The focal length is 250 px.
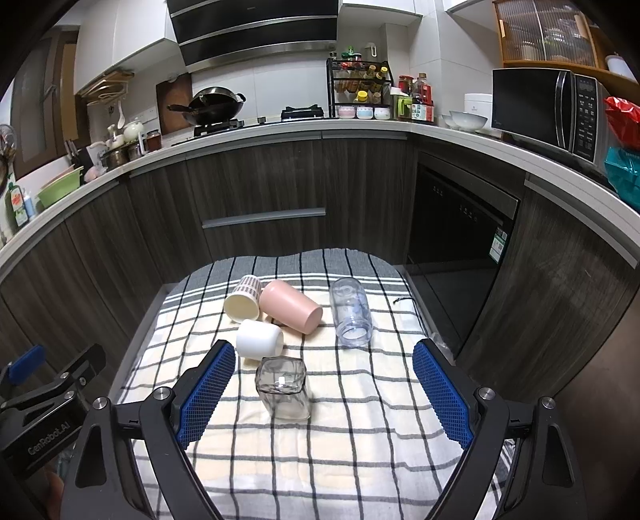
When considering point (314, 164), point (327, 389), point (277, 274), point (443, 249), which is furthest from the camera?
point (314, 164)

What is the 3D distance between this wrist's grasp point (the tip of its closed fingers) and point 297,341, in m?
0.327

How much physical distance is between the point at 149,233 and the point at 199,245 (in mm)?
305

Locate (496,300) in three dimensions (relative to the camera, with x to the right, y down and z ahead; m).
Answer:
(0.459, 0.066, 0.537)

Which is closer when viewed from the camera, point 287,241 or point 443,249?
point 443,249

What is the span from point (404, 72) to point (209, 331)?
1.566 m

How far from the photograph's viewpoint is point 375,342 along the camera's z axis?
1.399 ft

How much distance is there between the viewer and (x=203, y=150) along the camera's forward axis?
2.808 feet

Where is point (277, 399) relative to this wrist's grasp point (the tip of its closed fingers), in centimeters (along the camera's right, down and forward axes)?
(-5.9, 11.9, 14.9)

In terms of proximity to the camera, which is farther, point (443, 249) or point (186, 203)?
point (186, 203)

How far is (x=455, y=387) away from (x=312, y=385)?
1.074 feet

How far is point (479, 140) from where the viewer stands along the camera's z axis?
45.6cm

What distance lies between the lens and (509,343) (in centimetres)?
47.8

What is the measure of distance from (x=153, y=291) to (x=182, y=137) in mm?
994

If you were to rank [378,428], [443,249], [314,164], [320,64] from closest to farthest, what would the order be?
[378,428]
[443,249]
[314,164]
[320,64]

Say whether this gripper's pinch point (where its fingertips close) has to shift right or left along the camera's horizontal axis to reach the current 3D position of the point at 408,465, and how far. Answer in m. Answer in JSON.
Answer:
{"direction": "right", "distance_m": 0.102}

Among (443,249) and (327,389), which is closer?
(327,389)

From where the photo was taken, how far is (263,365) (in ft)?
0.957

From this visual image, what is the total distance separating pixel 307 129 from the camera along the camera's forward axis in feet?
2.759

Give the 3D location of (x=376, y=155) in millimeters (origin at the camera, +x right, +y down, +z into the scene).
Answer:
(222, -502, 935)

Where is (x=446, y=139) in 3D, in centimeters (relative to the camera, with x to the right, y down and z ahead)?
(38.1, -42.0, 61.3)

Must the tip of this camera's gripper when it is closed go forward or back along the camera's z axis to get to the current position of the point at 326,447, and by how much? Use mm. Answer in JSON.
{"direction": "forward", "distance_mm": 149}

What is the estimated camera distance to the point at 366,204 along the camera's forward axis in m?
1.073

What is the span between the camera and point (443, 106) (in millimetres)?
852

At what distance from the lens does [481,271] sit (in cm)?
60.2

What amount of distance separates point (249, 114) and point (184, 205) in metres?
0.730

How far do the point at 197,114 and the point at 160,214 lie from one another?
524 mm
